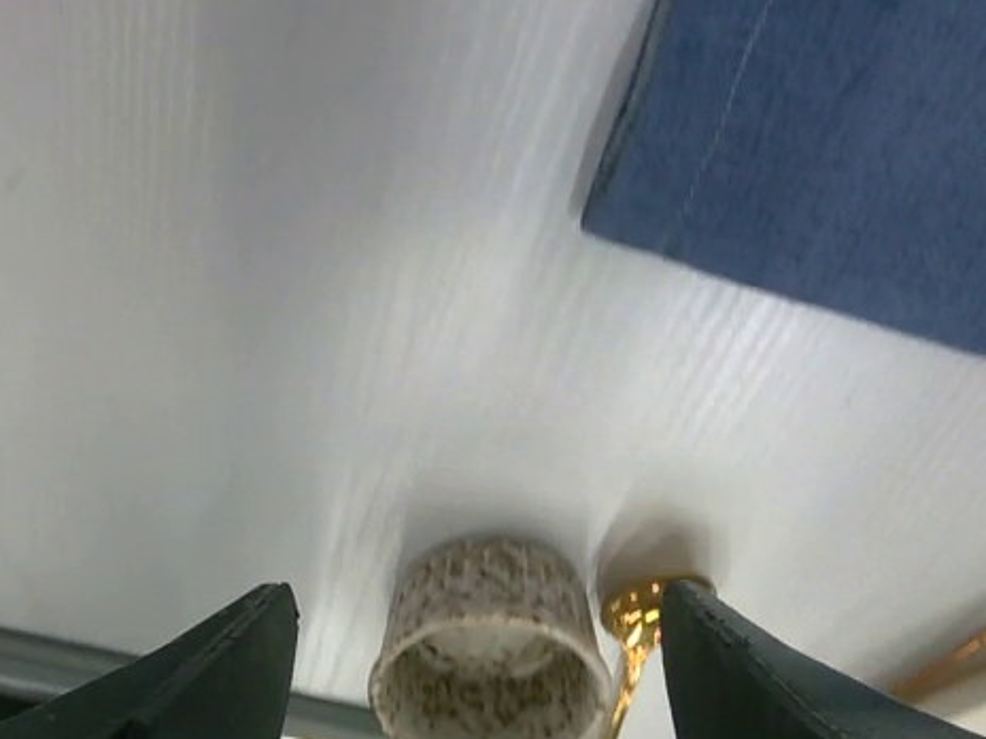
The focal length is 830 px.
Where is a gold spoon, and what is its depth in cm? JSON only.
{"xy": [632, 616], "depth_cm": 26.8}
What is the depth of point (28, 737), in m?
0.079
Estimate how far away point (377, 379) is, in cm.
22.7
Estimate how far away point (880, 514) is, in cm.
25.2
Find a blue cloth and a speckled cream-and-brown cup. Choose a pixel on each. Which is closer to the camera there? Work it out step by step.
Blue cloth: at (906, 156), depth ≈ 18.7 cm
Speckled cream-and-brown cup: at (489, 680), depth ≈ 29.0 cm
Depths: 18.7 < 29.0
Answer: blue cloth
